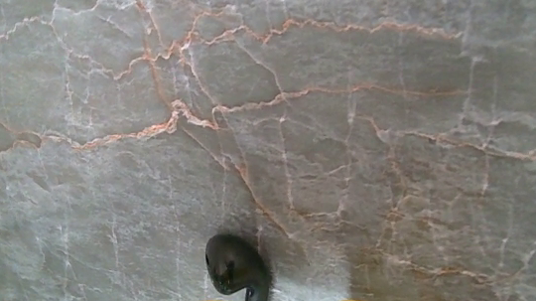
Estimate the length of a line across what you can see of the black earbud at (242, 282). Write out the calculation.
Physical size ≈ 1.3 cm
Edge pixels: (224, 293), (267, 269)
Size in the image = √((267 − 224)² + (293 − 269)²) = 49 px
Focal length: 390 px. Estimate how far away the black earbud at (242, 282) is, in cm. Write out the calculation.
Distance = focal length × physical size / size in the image = 390 × 1.3 / 49 = 10.3 cm
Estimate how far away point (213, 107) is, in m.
0.10
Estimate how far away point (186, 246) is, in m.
0.12
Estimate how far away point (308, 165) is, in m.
0.09
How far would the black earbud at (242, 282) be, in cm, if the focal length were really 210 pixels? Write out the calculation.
Distance = focal length × physical size / size in the image = 210 × 1.3 / 49 = 5.6 cm
